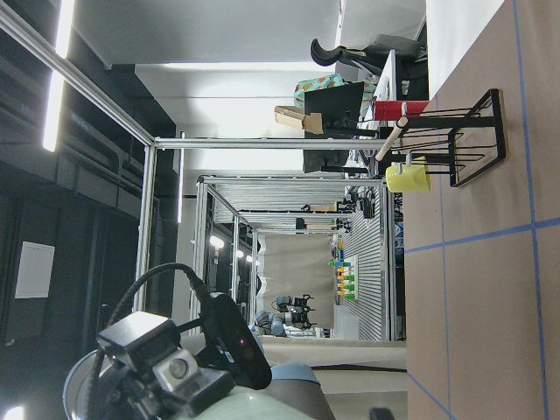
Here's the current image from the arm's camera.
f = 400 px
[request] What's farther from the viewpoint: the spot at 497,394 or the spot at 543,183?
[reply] The spot at 497,394
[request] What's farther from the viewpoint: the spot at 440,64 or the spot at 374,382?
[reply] The spot at 374,382
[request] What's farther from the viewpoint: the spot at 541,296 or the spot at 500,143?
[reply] The spot at 500,143
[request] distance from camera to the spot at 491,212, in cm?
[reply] About 75.1 cm
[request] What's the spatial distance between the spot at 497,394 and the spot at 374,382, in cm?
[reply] About 118.7 cm
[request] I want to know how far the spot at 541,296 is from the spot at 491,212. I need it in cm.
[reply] About 20.5 cm
